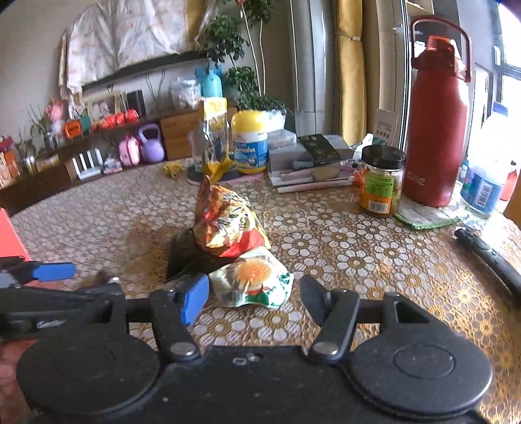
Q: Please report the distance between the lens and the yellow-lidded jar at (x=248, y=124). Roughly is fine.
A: About 38 cm.
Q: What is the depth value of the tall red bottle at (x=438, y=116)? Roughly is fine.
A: Roughly 24 cm from the viewpoint.
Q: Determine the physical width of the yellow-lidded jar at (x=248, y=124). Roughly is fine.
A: 6 cm wide.
